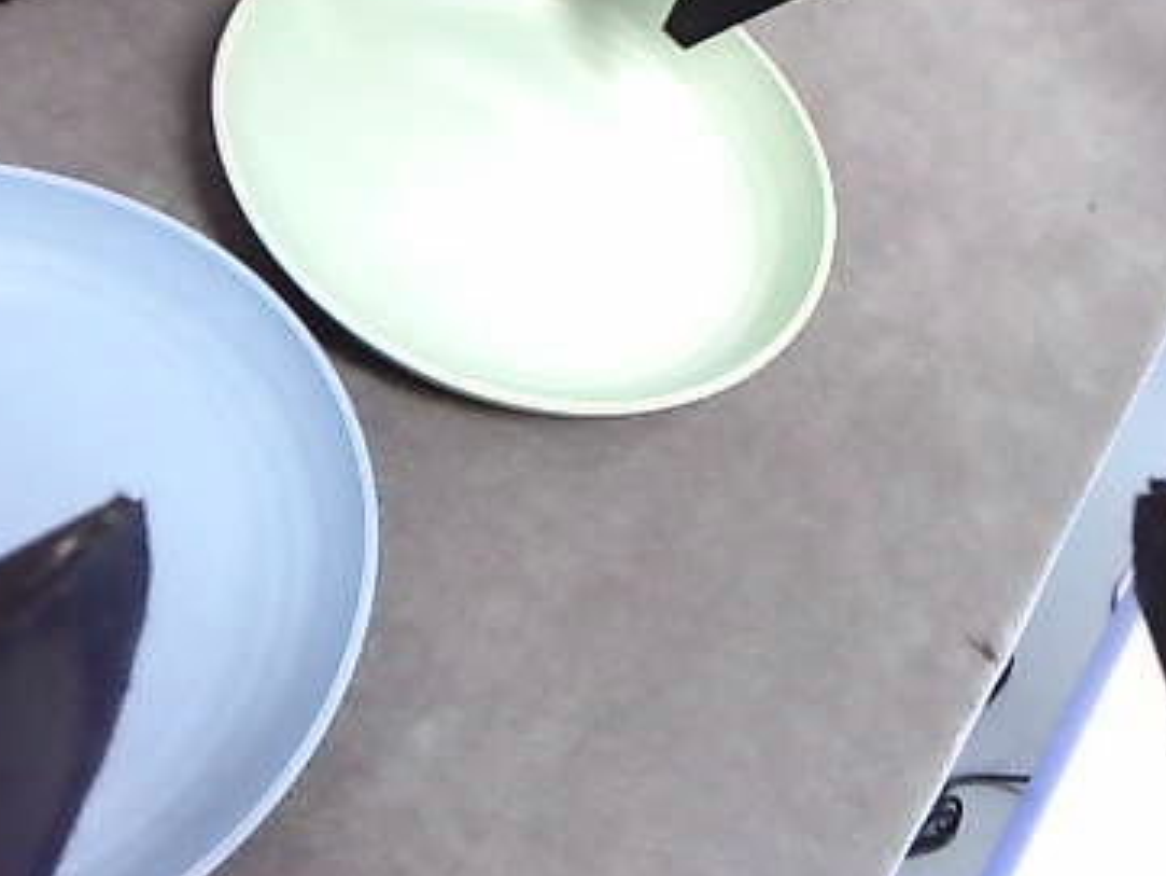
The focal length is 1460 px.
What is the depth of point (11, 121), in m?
0.425
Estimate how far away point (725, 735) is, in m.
0.388
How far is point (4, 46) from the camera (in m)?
0.439
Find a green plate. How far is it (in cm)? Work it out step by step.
Location: (560, 208)
Edges: (232, 17), (813, 307)
Size in the image = sqrt((813 - 232)^2 + (307 - 17)^2) = 649 px
True size ≈ 20.1 cm
Depth = focal length * true size / size in the image = 1460 * 20.1 / 649 = 45.2 cm
